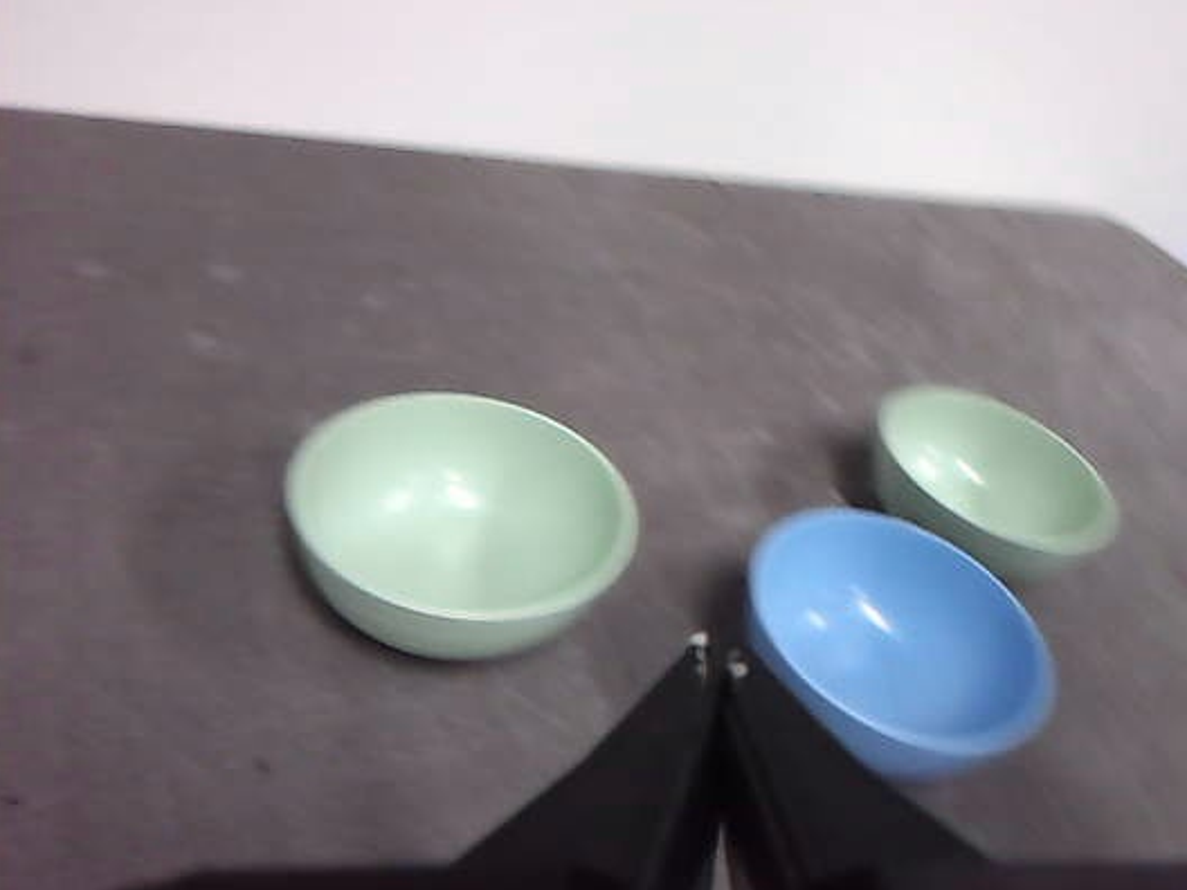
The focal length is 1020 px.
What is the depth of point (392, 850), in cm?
35.2
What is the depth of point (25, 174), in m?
0.600
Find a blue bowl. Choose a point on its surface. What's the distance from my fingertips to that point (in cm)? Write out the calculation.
Where the fingertips would meet: at (717, 670), depth: about 13.3 cm
Blue bowl: at (898, 639), depth: about 49.5 cm
Forward = object depth - fingertip depth = 49.5 - 13.3 = 36.2 cm
Right of the fingertips: about 8.7 cm
Down from the fingertips: about 5.8 cm
Total distance = sqrt(forward^2 + right^2 + down^2) = sqrt(36.2^2 + 8.7^2 + 5.8^2) = 37.7 cm
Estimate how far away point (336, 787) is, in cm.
36.3
